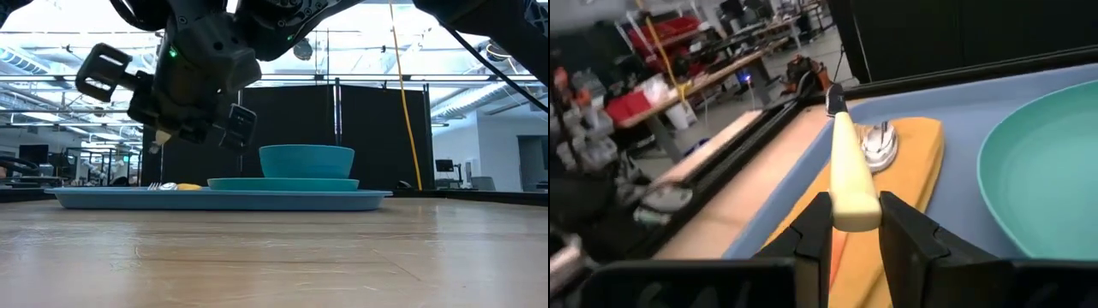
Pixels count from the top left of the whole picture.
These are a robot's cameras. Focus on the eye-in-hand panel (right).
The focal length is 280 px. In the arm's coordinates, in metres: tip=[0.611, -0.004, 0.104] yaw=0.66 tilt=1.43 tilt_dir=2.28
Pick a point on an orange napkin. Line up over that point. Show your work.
Orange napkin: pixel (915, 150)
Going straight down, the gripper lands at: (852, 203)
Offset right in the image ≈ 0.052 m
Offset up in the image ≈ 0.152 m
Image right, in the arm's axes = (cos(yaw), sin(yaw)) = (cos(0.66), sin(0.66)) = (0.790, 0.613)
Image up, in the arm's axes = (-sin(yaw), cos(yaw)) = (-0.613, 0.790)
Move = offset right * image right + offset up * image up = 0.052 * (0.790, 0.613) + 0.152 * (-0.613, 0.790) = (-0.052, 0.152) m
Goal = tip + move = (0.611, -0.004) + (-0.052, 0.152) = (0.559, 0.148) m
Length of the move = sqrt((-0.052)^2 + 0.152^2) = 0.161 m
Lined up before moving (within 0.02 m)? 0.161 >= 0.02, so no
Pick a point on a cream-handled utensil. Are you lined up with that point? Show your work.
Cream-handled utensil: pixel (850, 174)
Going straight down, the gripper lands at: (852, 203)
Offset right in the image ≈ 0.002 m
Offset up in the image ≈ 0.011 m
Image right, in the arm's axes = (cos(yaw), sin(yaw)) = (cos(0.66), sin(0.66)) = (0.790, 0.613)
Image up, in the arm's axes = (-sin(yaw), cos(yaw)) = (-0.613, 0.790)
Move = offset right * image right + offset up * image up = 0.002 * (0.790, 0.613) + 0.011 * (-0.613, 0.790) = (-0.005, 0.010) m
Goal = tip + move = (0.611, -0.004) + (-0.005, 0.010) = (0.606, 0.006) m
Length of the move = sqrt((-0.005)^2 + 0.010^2) = 0.011 m
Lined up (within 0.02 m)? 0.011 < 0.02, so yes
